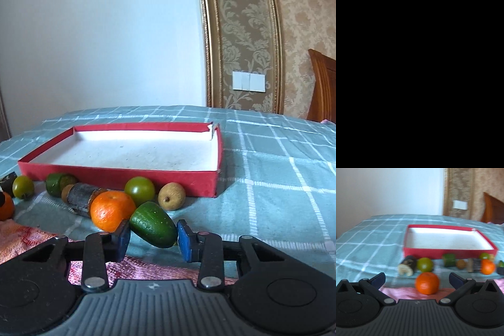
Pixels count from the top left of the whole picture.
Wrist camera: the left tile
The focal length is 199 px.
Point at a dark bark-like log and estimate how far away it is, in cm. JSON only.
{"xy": [83, 200], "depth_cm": 19.3}
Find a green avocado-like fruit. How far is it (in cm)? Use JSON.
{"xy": [153, 228], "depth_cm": 12.5}
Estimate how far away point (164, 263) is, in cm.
15.1
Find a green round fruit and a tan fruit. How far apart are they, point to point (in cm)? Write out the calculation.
Green round fruit: at (139, 187), depth ~ 20.1 cm
Tan fruit: at (171, 196), depth ~ 20.1 cm
Offset in the image plane ~ 3.4 cm
Depth offset = 20.1 - 20.1 = 0.0 cm
Distance = sqrt(offset in the image plane**2 + depth offset**2) = sqrt(3.4**2 + 0.0**2) = 3.4 cm
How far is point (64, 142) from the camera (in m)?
0.399
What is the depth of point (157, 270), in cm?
13.4
